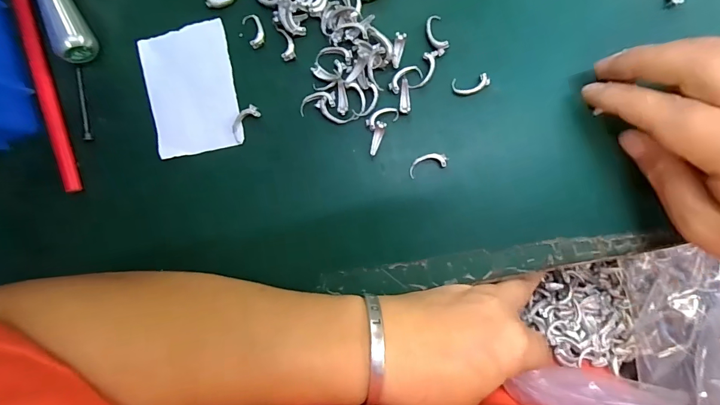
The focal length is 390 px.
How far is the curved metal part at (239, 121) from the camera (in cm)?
23.7
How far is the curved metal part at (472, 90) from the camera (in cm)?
23.0
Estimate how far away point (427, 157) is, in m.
0.230
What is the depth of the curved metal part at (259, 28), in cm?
23.5
